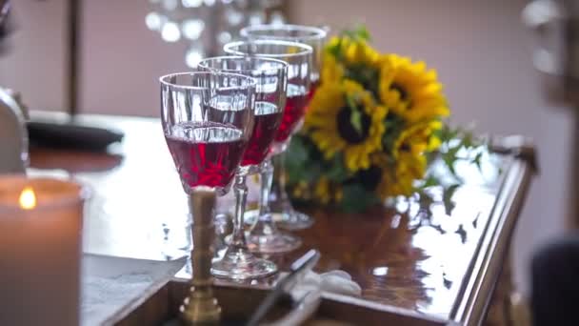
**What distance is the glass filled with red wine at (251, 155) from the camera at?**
123 cm

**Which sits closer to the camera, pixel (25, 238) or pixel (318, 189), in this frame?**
Pixel (25, 238)

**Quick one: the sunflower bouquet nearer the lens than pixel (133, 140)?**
Yes

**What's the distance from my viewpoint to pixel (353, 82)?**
146 cm

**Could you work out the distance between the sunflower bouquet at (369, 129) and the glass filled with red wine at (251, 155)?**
25 cm

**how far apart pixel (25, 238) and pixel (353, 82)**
60 cm

